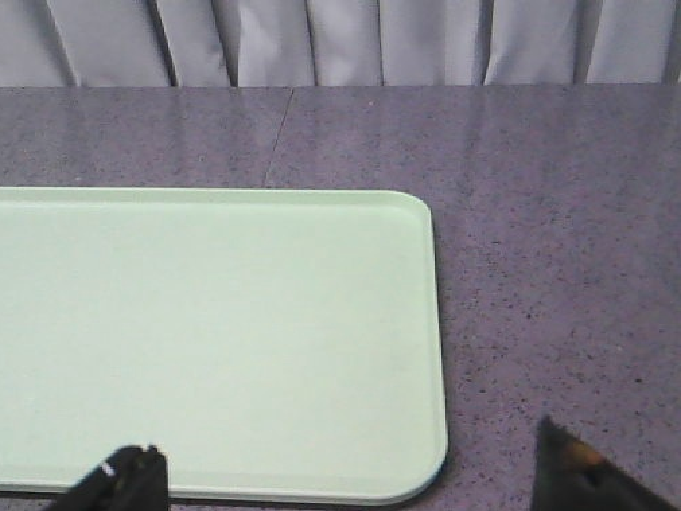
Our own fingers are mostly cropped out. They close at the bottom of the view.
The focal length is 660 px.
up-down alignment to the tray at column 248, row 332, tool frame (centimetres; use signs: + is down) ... 8
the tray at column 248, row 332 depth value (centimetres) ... 39
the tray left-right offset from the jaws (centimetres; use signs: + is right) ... -5
